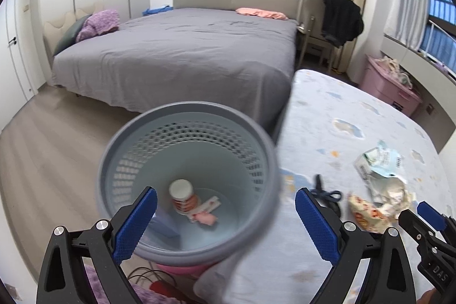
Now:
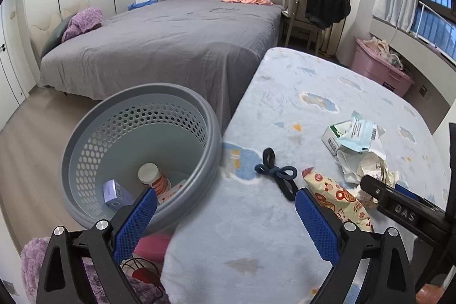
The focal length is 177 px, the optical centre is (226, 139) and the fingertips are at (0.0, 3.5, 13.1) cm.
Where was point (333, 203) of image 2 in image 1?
[368, 220]
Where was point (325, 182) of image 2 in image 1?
[363, 203]
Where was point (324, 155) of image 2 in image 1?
[357, 179]
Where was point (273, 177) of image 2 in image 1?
[322, 199]
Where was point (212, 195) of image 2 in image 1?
[275, 218]
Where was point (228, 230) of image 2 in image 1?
[291, 248]
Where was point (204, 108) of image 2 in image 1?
[259, 134]
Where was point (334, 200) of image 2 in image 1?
[369, 218]
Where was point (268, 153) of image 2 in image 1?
[318, 179]
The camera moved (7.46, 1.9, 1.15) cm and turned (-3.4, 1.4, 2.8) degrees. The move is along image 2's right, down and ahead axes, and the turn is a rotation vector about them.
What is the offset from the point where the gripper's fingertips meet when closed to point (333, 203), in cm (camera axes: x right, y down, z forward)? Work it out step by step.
Same point in image 1: (368, 220)
Lens distortion: too large to triangulate
Depth by eye ~ 16.2 cm
Right of the camera ~ 11.9 cm
Down from the camera ~ 7.1 cm
Offset = (right, down, depth) - fingertips = (11.9, 7.1, 16.2) - (0.0, 3.5, 13.1) = (11.9, 3.6, 3.1) cm
Between the fingers? no
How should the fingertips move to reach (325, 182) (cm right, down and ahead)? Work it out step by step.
Same point in image 1: (363, 203)
Lens distortion: too large to triangulate
Depth by eye ~ 16.9 cm
Right of the camera ~ 10.9 cm
Down from the camera ~ 4.7 cm
Offset = (right, down, depth) - fingertips = (10.9, 4.7, 16.9) - (0.0, 3.5, 13.1) = (10.9, 1.2, 3.8) cm
Between the fingers? no
